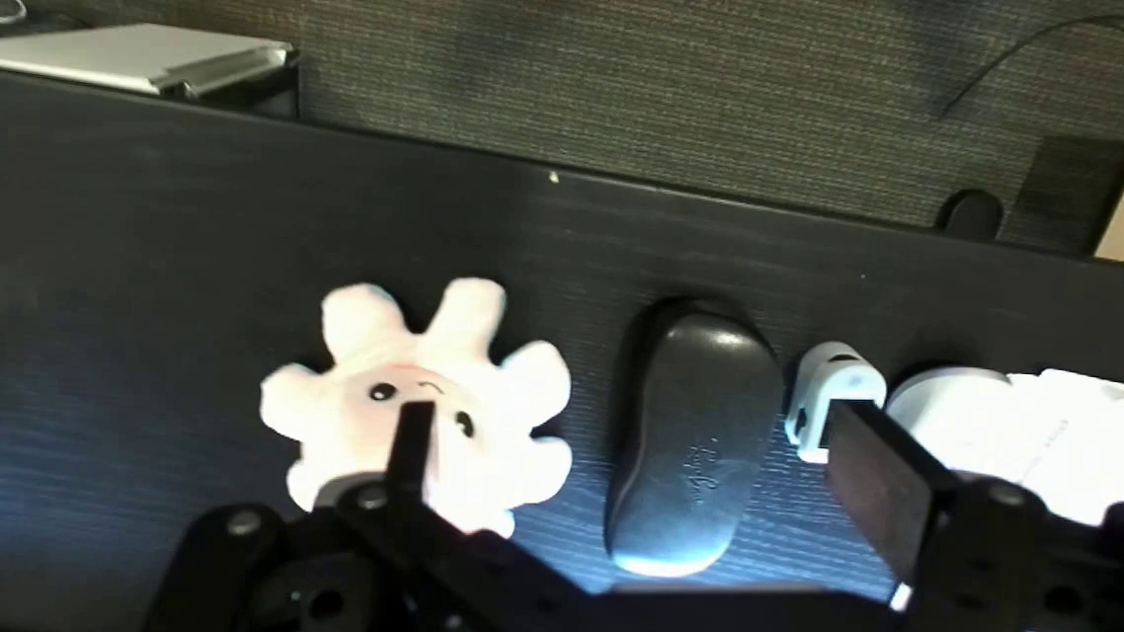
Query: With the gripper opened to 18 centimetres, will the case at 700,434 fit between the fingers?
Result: yes
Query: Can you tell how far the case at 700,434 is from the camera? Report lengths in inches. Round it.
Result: about 16 inches
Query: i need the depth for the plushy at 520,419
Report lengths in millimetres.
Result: about 397 millimetres
